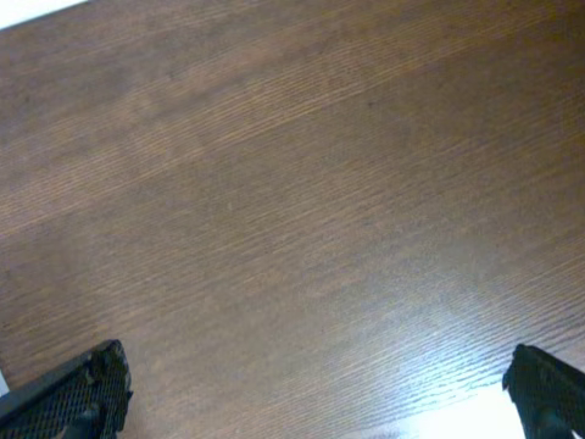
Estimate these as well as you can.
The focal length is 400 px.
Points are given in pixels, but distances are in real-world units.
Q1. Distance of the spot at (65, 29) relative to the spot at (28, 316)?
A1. Just about 0.227 metres.

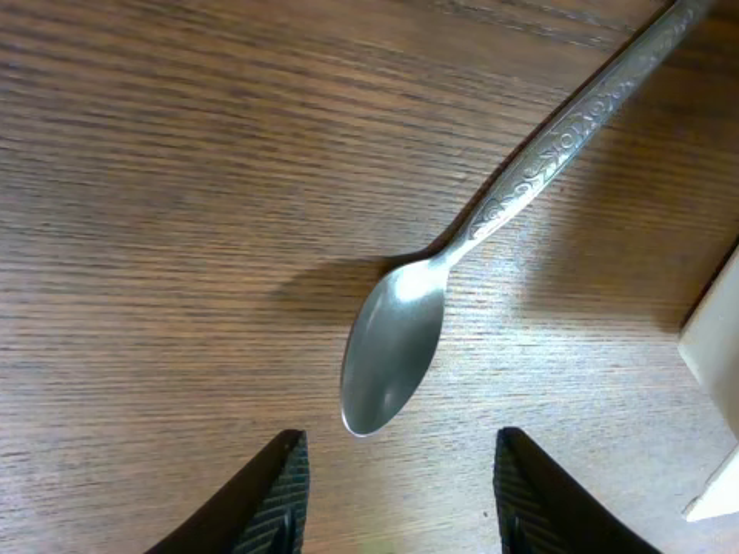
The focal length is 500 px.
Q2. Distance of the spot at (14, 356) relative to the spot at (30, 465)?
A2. Just about 0.036 metres.

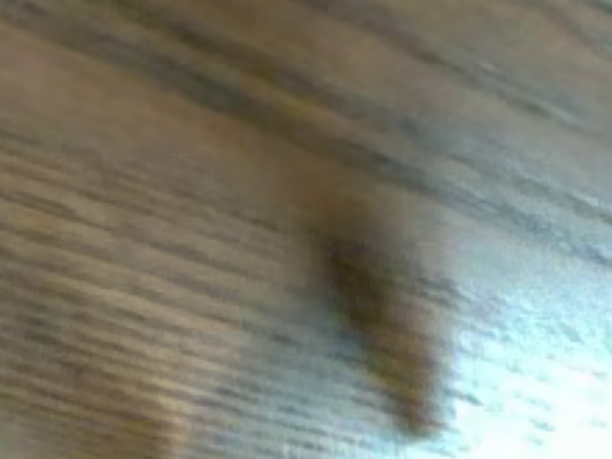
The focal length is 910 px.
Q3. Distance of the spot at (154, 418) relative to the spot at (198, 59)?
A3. Just about 0.040 metres.

